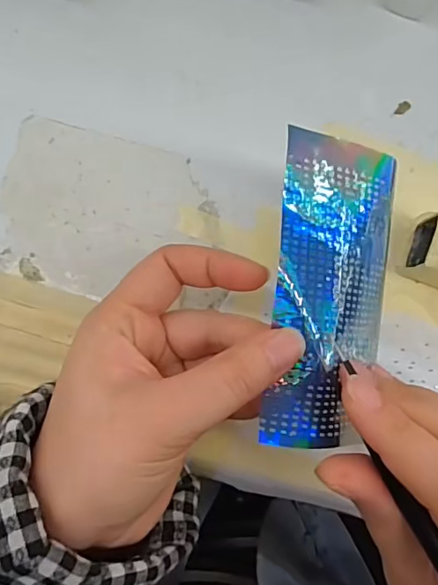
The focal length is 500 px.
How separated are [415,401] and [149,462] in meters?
0.092

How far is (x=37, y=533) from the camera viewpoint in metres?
0.160

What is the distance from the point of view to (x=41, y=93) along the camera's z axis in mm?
271

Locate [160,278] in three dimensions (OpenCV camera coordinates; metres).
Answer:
(-0.023, -0.006, 0.206)

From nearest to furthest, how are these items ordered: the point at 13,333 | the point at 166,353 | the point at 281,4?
the point at 166,353
the point at 13,333
the point at 281,4

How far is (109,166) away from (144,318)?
0.109 metres

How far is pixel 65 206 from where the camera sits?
0.267 metres

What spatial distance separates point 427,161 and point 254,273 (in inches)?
6.07

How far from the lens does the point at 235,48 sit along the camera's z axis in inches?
11.08

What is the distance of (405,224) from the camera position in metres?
0.278

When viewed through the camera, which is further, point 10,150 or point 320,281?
point 10,150

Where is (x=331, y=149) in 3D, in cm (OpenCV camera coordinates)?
(4.5, -5.7, 19.8)

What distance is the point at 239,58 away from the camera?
282 mm

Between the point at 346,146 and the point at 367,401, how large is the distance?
0.335ft

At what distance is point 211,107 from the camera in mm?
280

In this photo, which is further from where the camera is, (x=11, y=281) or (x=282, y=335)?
(x=11, y=281)

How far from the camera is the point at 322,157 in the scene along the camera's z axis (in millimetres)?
196

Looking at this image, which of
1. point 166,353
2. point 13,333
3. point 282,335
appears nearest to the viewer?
point 282,335

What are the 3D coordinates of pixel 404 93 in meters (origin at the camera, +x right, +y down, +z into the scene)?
(0.109, -0.117, 0.289)

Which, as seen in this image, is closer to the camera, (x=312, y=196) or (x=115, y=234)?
(x=312, y=196)

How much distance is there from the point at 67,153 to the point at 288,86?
0.420 ft

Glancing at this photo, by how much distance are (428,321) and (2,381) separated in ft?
0.741

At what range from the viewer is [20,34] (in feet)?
0.894
